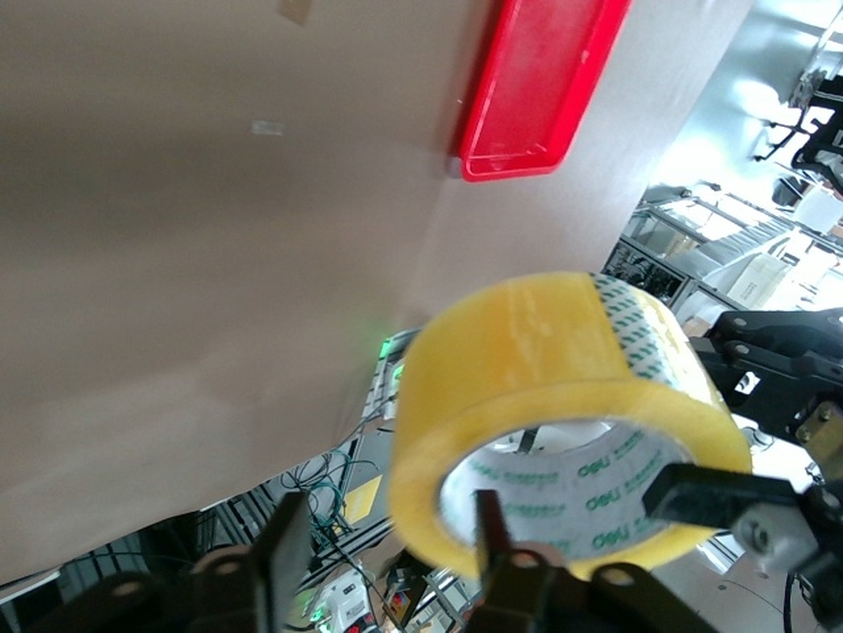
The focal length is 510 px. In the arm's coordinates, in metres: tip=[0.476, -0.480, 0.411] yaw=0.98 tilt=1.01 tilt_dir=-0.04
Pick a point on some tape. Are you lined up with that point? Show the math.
Tape: pixel (553, 397)
Spot straight below the gripper: (38, 71)
Gap right in the image: about 0.071 m
Gap up in the image: about 0.002 m
Image right, in the arm's axes = (cos(yaw), sin(yaw)) = (cos(0.98), sin(0.98)) = (0.557, 0.830)
Image up, in the arm's axes = (-sin(yaw), cos(yaw)) = (-0.830, 0.557)
Move = gap right * image right + gap up * image up = 0.071 * (0.557, 0.830) + 0.002 * (-0.830, 0.557) = (0.038, 0.060) m
Target = tip + move = (0.476, -0.480) + (0.038, 0.060) = (0.514, -0.420) m
Distance to move = sqrt(0.038^2 + 0.060^2) = 0.071 m
Lined up (within 0.02 m)? 0.071 >= 0.02, so no
